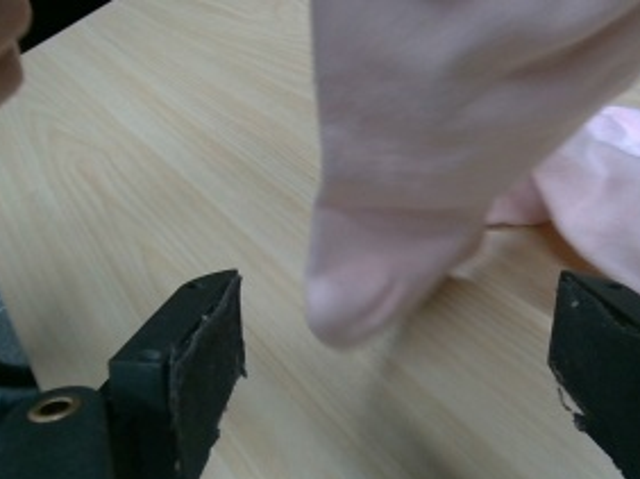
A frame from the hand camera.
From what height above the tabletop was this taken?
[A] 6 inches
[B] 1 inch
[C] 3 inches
[A] 6 inches

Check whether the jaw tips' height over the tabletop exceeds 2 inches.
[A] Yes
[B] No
[A] Yes

